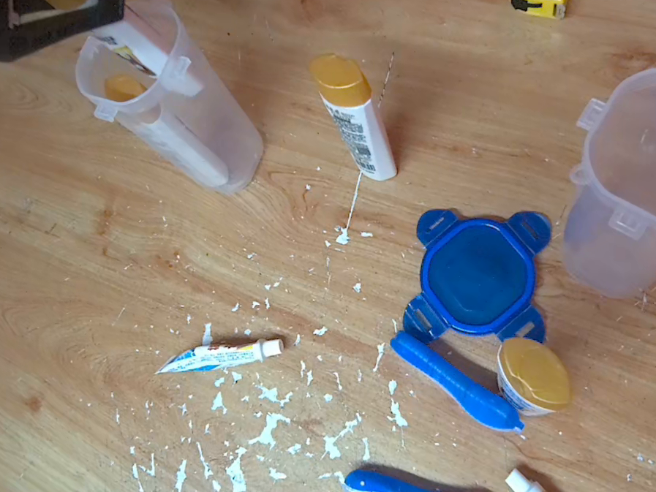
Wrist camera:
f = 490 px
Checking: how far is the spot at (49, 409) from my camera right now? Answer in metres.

0.456 metres

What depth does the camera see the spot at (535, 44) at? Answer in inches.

16.6 inches

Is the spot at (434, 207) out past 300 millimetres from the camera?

yes

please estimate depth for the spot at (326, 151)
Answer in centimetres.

45.3 centimetres

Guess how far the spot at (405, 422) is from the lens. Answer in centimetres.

35.2 centimetres

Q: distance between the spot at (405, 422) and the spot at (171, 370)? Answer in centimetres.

19.3 centimetres

